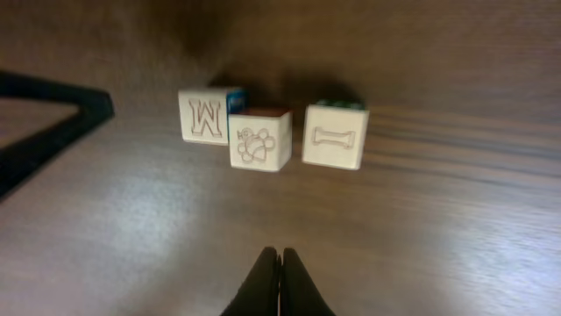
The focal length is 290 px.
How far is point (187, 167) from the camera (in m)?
0.214
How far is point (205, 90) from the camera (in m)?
0.161
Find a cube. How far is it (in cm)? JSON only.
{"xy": [259, 125], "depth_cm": 15.4}
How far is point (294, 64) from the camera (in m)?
0.170
